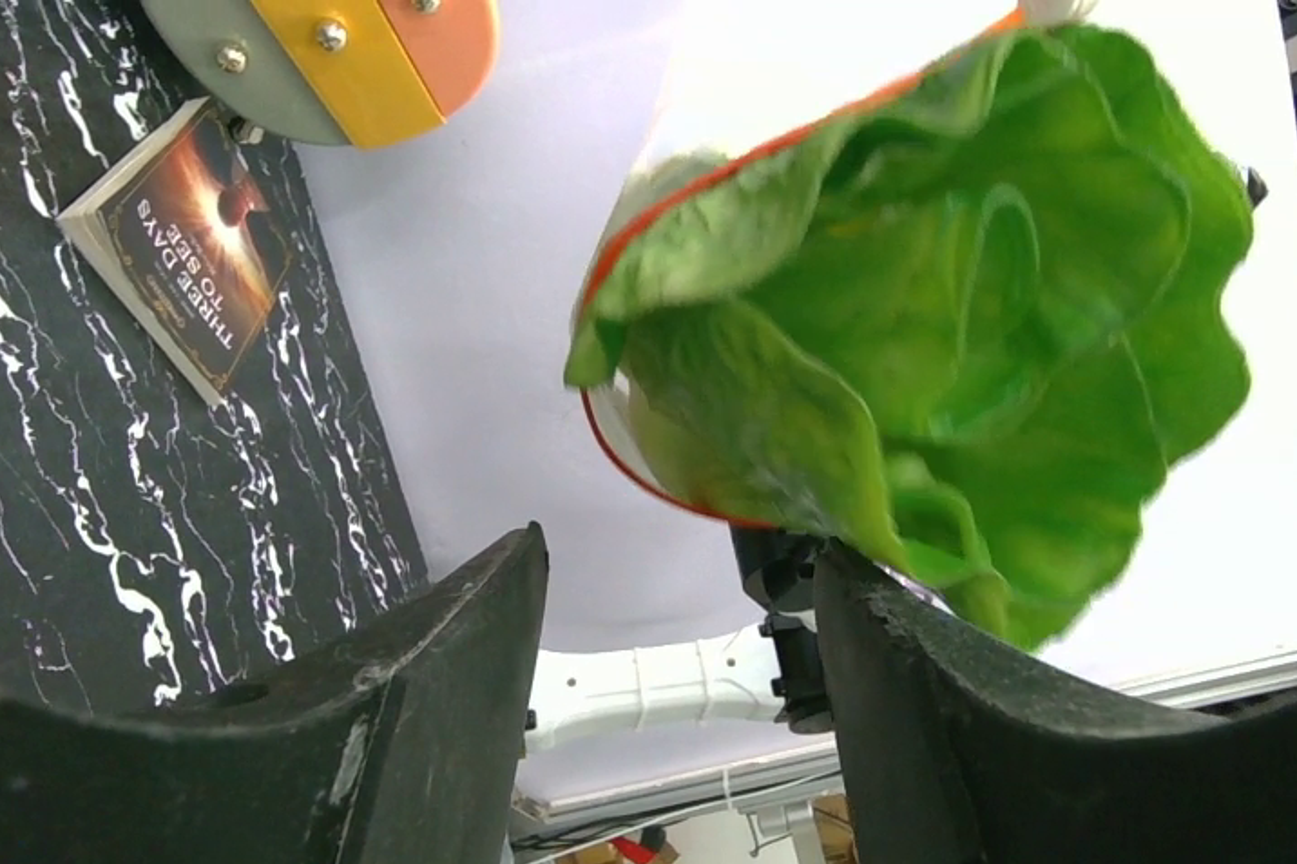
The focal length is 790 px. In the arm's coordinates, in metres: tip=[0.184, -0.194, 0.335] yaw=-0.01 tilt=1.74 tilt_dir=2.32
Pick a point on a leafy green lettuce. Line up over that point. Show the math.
Leafy green lettuce: pixel (910, 326)
Spot straight below the gripper: left of the image
Offset right in the image ≈ -0.028 m (as if seen from straight overhead; perspective puts the point's pixel right of the landing spot)
Offset up in the image ≈ 0.001 m
Image right, in the arm's axes = (cos(yaw), sin(yaw)) = (cos(-0.01), sin(-0.01)) = (1.000, -0.010)
Image up, in the arm's axes = (-sin(yaw), cos(yaw)) = (0.010, 1.000)
Move = offset right × image right + offset up × image up = -0.028 × (1.000, -0.010) + 0.001 × (0.010, 1.000) = (-0.028, 0.001) m
Goal = tip + move = (0.184, -0.194) + (-0.028, 0.001) = (0.156, -0.193) m
Length of the move = √((-0.028)² + 0.001²) = 0.028 m
Lined up already (within 0.02 m)? 0.028 ≥ 0.02, so no
